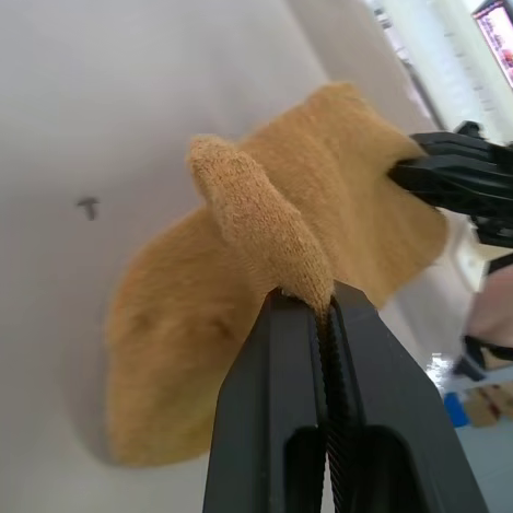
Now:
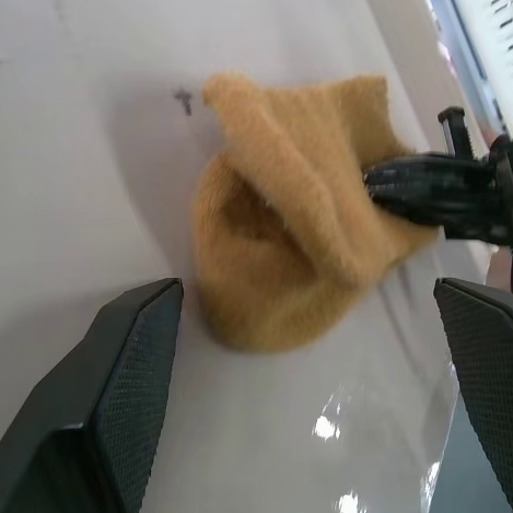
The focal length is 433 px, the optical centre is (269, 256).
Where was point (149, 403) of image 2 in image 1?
on the gripper
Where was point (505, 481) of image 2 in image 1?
on the gripper
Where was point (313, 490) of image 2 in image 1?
out of view
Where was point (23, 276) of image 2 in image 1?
out of view
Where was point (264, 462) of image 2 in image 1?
out of view
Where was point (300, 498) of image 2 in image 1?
out of view
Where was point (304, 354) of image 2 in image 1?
hidden
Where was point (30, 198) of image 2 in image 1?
out of view
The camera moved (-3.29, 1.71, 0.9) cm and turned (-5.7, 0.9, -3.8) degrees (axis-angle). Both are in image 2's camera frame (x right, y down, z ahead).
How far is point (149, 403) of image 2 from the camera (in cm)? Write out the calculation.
Match in image 1: it moves with the camera, so can't triangulate
Depth by eye ≈ 7.8 cm
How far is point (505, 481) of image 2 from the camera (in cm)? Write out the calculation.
Match in image 1: it moves with the camera, so can't triangulate
Depth by eye ≈ 7.3 cm
